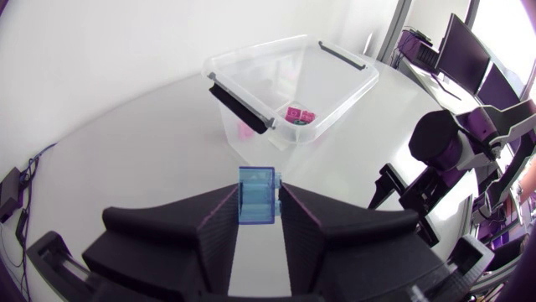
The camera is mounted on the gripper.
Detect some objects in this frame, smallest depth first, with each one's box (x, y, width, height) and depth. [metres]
pink toy brick: [238, 122, 17, 18]; 0.314 m
pink toy brick: [300, 111, 16, 12]; 0.422 m
pink toy brick: [285, 107, 17, 15]; 0.424 m
clear plastic storage box: [204, 35, 175, 135]; 0.428 m

